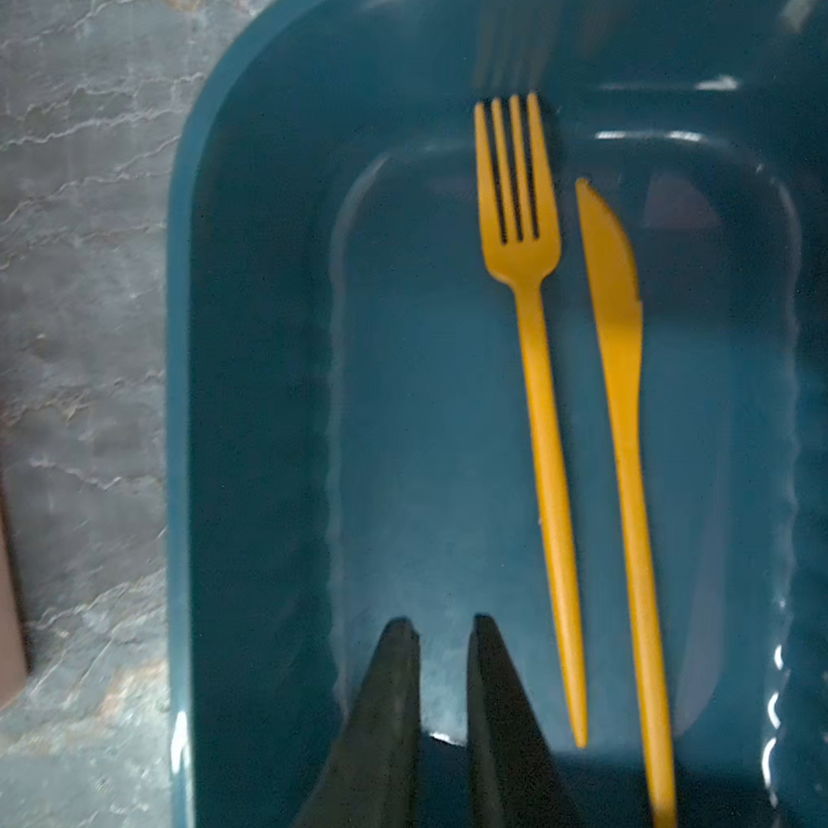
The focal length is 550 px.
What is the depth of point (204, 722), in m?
0.12
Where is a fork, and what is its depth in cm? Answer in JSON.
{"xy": [518, 215], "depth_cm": 16.1}
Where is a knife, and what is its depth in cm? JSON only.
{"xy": [611, 259], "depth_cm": 15.9}
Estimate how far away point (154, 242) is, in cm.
18.4
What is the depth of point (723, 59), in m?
0.13
